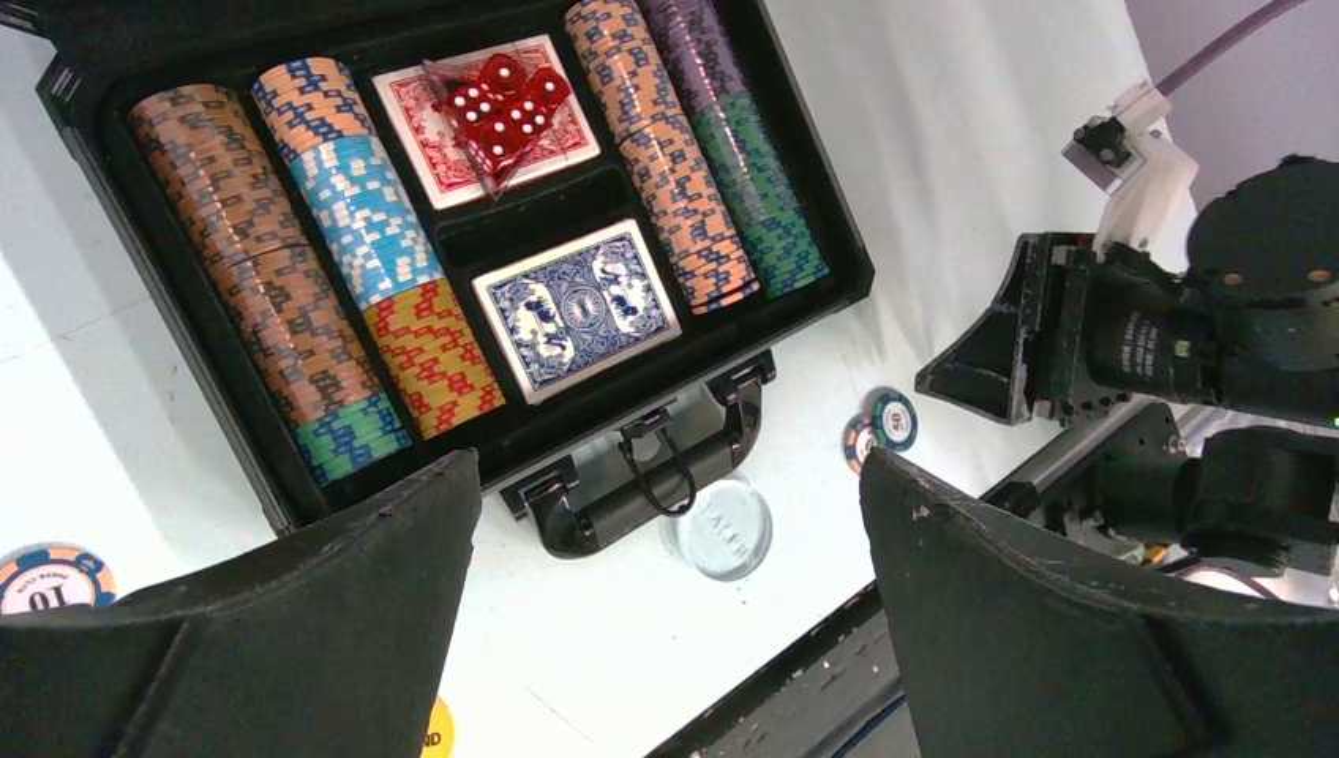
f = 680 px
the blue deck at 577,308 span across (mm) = 87
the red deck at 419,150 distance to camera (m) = 0.31
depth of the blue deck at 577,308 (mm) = 336
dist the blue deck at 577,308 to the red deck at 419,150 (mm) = 102
